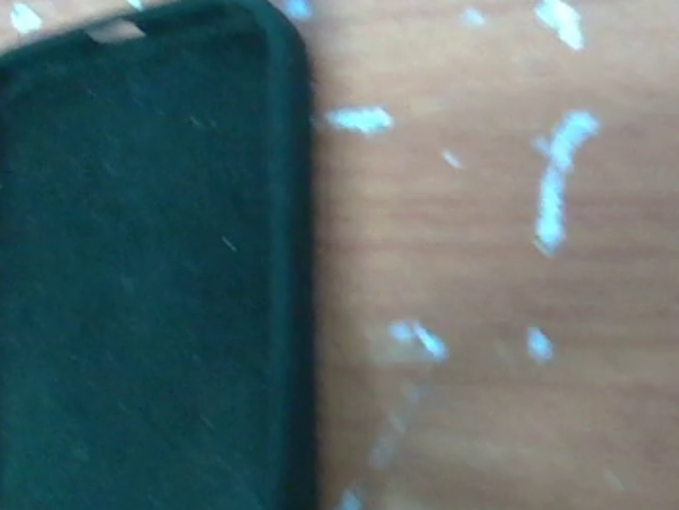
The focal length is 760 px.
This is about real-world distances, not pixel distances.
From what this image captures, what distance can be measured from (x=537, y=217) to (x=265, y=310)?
0.151 ft

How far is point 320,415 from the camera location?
4.89 inches

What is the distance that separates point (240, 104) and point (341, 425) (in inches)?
2.25

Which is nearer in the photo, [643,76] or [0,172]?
[643,76]

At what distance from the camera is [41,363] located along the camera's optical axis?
0.483ft

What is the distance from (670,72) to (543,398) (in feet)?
0.162

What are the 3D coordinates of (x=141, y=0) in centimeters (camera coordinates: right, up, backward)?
(-3.8, 4.8, -15.1)

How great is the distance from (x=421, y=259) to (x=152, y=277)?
5.0 centimetres

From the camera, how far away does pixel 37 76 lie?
0.511 ft

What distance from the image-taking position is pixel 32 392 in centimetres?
14.8

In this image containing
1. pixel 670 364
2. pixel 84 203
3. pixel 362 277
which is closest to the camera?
pixel 670 364

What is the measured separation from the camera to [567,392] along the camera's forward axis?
0.108m

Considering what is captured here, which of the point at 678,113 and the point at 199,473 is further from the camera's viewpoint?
the point at 199,473

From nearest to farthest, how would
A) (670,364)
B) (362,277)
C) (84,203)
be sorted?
(670,364), (362,277), (84,203)

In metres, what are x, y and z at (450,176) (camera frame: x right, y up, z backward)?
(0.017, 0.012, -0.120)

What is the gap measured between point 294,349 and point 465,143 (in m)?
0.042

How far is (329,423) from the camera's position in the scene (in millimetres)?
123

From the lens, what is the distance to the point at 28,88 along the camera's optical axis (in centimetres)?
15.7

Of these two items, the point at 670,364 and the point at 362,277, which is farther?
the point at 362,277

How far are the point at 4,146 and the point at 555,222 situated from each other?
0.363 ft

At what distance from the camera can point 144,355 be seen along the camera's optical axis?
0.136 meters

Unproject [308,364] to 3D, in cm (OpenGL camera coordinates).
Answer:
(-0.5, -1.8, -12.5)

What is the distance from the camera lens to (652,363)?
0.104 m
